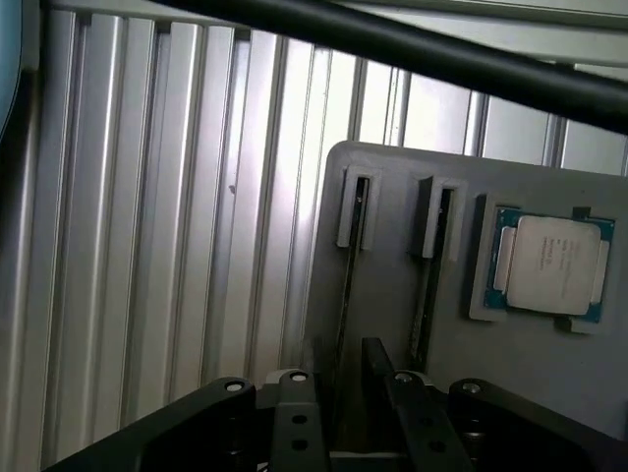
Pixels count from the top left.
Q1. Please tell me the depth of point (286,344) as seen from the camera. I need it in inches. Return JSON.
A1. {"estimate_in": 7.8}

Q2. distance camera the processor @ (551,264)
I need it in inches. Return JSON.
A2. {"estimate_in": 6.7}

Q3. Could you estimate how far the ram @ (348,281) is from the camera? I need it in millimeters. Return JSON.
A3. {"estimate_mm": 175}

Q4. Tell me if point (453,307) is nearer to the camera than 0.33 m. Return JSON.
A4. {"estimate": true}

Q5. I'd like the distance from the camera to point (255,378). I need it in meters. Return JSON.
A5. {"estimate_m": 0.198}

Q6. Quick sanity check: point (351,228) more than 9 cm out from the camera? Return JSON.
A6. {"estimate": true}

